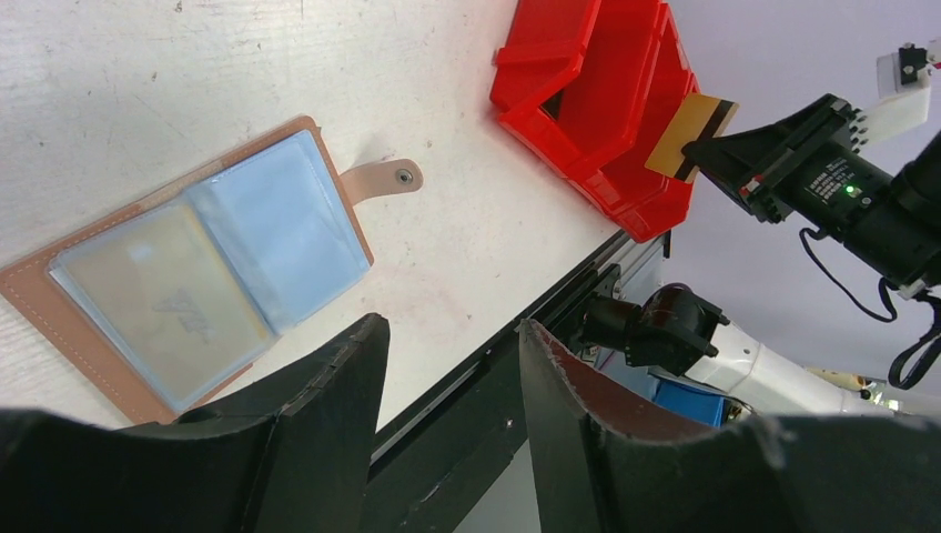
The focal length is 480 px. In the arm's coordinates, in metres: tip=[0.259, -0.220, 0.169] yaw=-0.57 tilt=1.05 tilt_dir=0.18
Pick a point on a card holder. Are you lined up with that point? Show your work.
Card holder: pixel (168, 291)
Spot straight below the gripper: (221, 258)
Gap right in the picture: about -0.026 m
Gap up in the picture: about -0.012 m
Picture right, in the arm's axes = (cos(yaw), sin(yaw)) = (cos(-0.57), sin(-0.57)) = (0.842, -0.540)
Picture up, in the arm's axes = (-sin(yaw), cos(yaw)) = (0.540, 0.842)
Move = gap right * picture right + gap up * picture up = -0.026 * (0.842, -0.540) + (-0.012) * (0.540, 0.842) = (-0.028, 0.004) m
Goal = tip + move = (0.259, -0.220) + (-0.028, 0.004) = (0.231, -0.216) m
Length of the move = sqrt((-0.028)^2 + 0.004^2) = 0.028 m
Lined up (within 0.02 m)? 0.028 >= 0.02, so no
